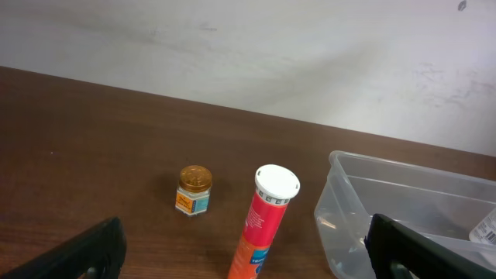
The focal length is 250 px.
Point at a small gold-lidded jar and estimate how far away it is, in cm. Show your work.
Pixel: (195, 175)
Edges: (189, 214), (198, 166)
Apparent size = √((198 − 189)² + (214 − 166)²) = 49 px
Real size ≈ 6.1 cm
Distance from the camera = focal length × real size / apparent size = 250 × 6.1 / 49 = 31.1 cm
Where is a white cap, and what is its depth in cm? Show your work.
Pixel: (276, 180)
Edges: (256, 171), (297, 192)
Apparent size = √((297 − 256)² + (192 − 171)²) = 46 px
Real size ≈ 3.3 cm
Distance from the camera = focal length × real size / apparent size = 250 × 3.3 / 46 = 17.9 cm
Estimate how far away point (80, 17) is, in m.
0.511
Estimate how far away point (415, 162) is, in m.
0.603
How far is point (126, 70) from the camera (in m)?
0.572
